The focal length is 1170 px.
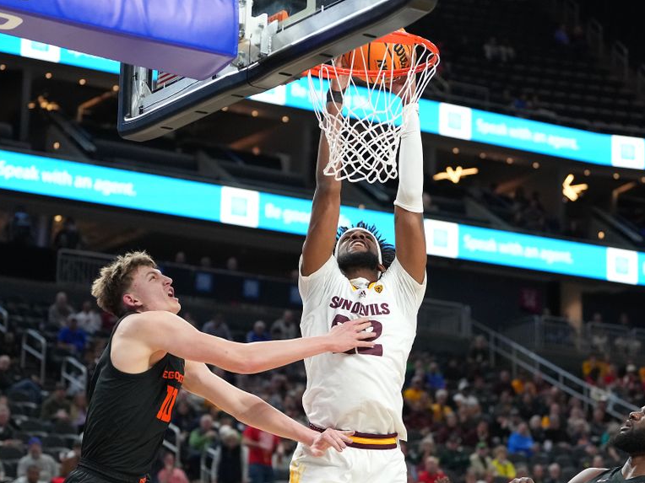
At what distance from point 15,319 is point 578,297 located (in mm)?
16652

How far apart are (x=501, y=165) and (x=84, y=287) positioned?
14293 mm

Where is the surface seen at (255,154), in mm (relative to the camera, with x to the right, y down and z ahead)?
(-1561, -2022, 27093)

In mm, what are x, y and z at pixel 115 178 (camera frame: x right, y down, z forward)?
(-4000, -1222, 22493)

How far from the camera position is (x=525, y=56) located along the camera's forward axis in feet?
106

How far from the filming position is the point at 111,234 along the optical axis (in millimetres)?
27030

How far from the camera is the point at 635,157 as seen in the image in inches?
1145

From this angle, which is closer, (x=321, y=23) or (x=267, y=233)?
(x=321, y=23)

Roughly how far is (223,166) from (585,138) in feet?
31.3

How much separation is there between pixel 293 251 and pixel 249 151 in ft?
9.50

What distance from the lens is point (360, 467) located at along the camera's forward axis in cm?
580

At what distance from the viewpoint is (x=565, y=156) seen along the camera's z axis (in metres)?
28.7

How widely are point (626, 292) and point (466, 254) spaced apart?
7.86 meters

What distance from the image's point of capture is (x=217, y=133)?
29.5m

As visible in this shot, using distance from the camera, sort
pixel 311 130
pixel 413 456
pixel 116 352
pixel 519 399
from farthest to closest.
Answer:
pixel 311 130
pixel 519 399
pixel 413 456
pixel 116 352

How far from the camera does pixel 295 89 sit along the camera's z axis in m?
24.6

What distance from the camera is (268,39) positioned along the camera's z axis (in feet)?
19.8

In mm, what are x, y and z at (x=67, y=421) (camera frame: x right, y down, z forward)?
(-3089, 2175, 14108)

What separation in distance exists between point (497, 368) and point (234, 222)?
20.5ft

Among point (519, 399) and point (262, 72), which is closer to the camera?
point (262, 72)

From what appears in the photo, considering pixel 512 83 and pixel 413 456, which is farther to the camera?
pixel 512 83

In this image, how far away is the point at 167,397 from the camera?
16.7 ft

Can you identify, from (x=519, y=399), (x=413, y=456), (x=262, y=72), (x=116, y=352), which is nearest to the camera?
(x=116, y=352)
